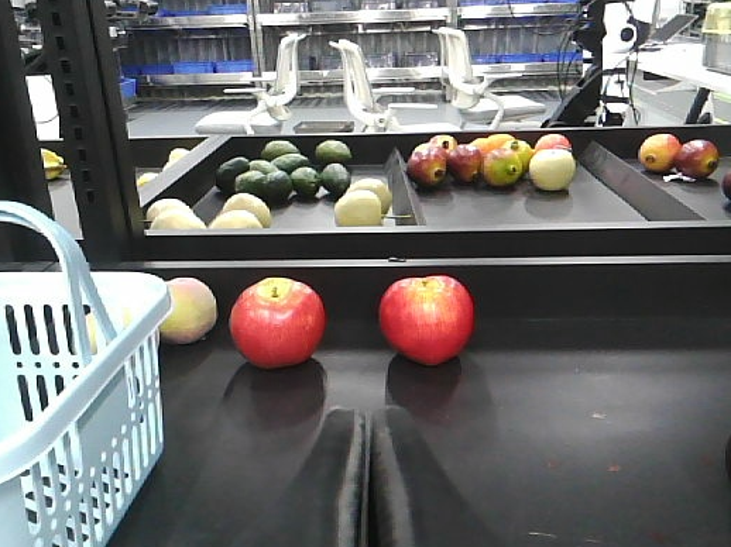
how far sideways is the basket at (41, 423) from the tool tip
Answer in cm.
left: 16.6 centimetres
What's the depth of the basket at (41, 423) in this frame in cm?
36.8 centimetres
